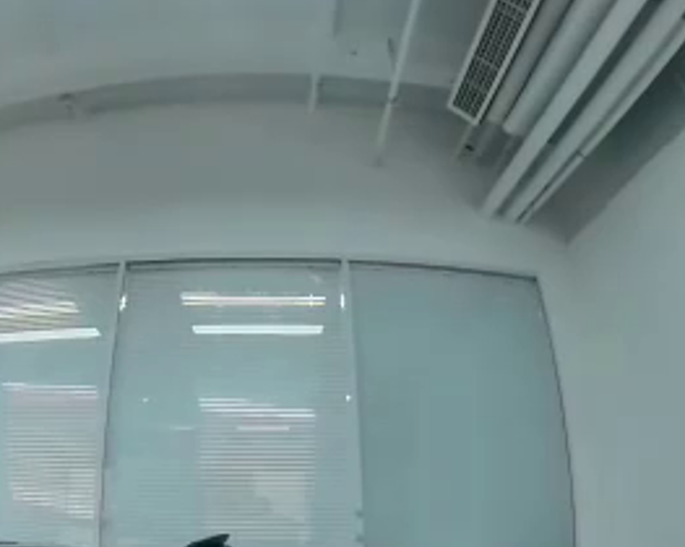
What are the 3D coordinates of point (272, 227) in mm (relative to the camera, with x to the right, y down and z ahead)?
(-341, -231, 1984)

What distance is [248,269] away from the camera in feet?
6.079

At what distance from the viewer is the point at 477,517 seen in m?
1.450

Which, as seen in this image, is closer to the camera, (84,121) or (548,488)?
(548,488)

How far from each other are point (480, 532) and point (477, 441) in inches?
16.25

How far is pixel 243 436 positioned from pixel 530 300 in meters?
1.627

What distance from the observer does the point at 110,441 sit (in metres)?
1.344

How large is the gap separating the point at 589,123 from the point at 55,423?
2683mm

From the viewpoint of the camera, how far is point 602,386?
180.6cm

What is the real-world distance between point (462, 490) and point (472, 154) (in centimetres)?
196.3

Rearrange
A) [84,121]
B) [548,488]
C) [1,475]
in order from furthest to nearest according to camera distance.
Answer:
[84,121]
[548,488]
[1,475]

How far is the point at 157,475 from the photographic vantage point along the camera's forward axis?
1310 mm

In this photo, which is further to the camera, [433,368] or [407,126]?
[407,126]

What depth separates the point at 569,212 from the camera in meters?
2.347

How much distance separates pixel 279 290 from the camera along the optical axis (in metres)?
1.825

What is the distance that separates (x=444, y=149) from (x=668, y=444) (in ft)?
6.464

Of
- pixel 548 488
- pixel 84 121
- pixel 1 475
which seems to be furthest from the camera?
pixel 84 121

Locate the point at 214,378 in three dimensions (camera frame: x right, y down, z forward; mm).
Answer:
(-540, 425, 1561)

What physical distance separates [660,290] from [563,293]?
22.41 inches

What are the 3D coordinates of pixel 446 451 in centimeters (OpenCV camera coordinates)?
(47.7, 75.3, 157.8)

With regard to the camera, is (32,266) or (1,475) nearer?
(1,475)

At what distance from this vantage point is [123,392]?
1460 mm

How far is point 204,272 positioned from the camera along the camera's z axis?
181.0 cm
